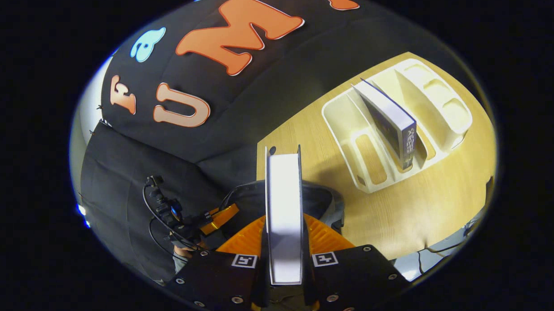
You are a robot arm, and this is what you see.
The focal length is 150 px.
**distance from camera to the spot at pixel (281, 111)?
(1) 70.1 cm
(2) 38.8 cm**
(1) 70.1 cm

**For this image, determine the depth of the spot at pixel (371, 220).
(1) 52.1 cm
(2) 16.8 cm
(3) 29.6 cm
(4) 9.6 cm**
(3) 29.6 cm

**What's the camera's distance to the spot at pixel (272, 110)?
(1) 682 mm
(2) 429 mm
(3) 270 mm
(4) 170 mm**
(1) 682 mm

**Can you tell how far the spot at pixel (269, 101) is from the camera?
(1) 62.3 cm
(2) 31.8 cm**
(1) 62.3 cm

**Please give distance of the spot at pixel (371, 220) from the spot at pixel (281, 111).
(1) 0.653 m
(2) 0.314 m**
(1) 0.653 m

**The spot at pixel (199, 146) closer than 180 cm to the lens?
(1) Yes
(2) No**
(1) Yes

